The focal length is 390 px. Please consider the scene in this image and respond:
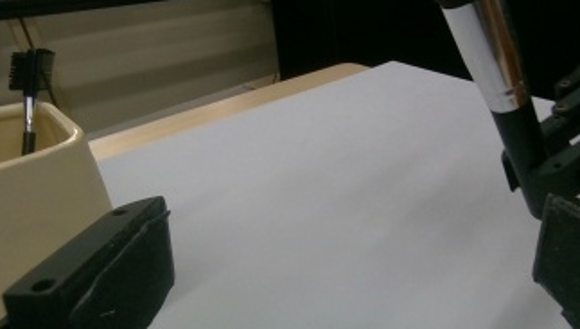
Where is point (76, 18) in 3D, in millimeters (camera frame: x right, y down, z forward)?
(-682, -464, 1314)

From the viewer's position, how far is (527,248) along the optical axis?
0.26 m

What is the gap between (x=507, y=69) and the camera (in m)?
0.14

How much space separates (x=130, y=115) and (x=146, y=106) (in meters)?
0.07

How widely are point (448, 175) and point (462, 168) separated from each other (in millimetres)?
21

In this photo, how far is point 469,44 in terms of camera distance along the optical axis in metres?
0.14

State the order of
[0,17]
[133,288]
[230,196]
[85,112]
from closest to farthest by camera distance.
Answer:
[133,288] → [230,196] → [0,17] → [85,112]

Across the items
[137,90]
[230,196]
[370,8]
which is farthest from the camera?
[137,90]

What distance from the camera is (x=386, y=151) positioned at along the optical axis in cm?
39.3

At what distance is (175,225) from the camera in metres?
0.31

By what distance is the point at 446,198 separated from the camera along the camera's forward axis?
320mm

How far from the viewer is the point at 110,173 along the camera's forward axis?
0.38m

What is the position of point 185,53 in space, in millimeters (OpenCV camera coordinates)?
(-410, -440, 1599)

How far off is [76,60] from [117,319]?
1496 mm

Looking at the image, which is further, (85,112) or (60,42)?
(85,112)

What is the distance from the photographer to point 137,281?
0.08m

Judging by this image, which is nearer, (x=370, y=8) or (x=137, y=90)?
(x=370, y=8)

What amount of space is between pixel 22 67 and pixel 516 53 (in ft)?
0.84

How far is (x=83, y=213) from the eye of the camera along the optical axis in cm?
20.5

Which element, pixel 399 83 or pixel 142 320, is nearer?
pixel 142 320

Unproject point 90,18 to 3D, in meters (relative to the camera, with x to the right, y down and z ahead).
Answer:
(-0.650, -0.475, 1.341)

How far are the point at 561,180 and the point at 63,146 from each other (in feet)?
0.75

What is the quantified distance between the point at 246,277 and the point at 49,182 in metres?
0.13
